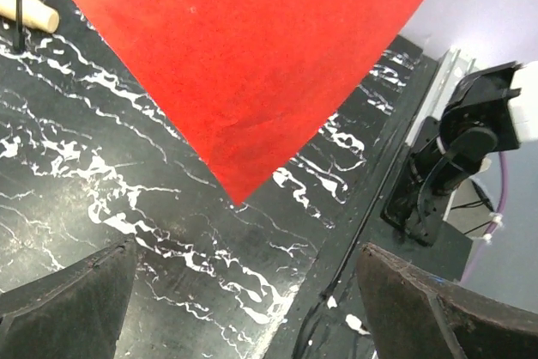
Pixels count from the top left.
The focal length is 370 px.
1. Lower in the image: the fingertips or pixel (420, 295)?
Pixel (420, 295)
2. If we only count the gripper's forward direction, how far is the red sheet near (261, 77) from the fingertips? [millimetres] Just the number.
92
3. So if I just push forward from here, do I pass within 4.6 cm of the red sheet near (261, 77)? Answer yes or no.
Yes
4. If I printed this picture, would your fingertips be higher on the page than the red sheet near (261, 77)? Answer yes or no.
No
